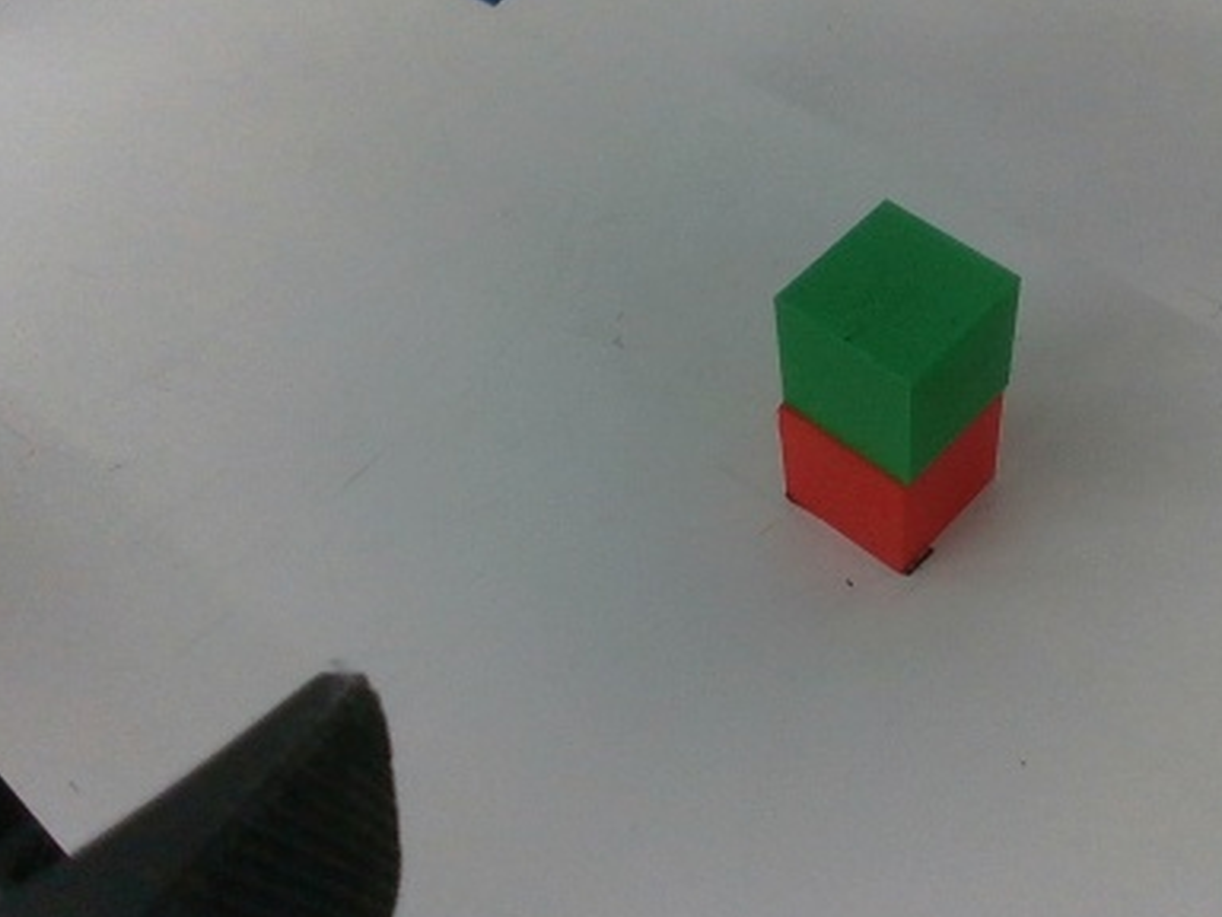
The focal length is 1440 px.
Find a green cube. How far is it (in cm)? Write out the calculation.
Pixel: (895, 326)
Endpoints: (828, 432), (959, 244)
Size in pixels = sqrt((959 - 828)^2 + (432 - 244)^2) = 229 px
Real size ≈ 6.8 cm
Depth = focal length * real size / size in pixels = 1440 * 6.8 / 229 = 42.8 cm
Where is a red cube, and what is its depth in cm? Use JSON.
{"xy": [886, 488], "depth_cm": 43.1}
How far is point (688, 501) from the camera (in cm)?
48.8
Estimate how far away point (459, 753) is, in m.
0.444
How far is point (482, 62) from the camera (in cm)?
62.6
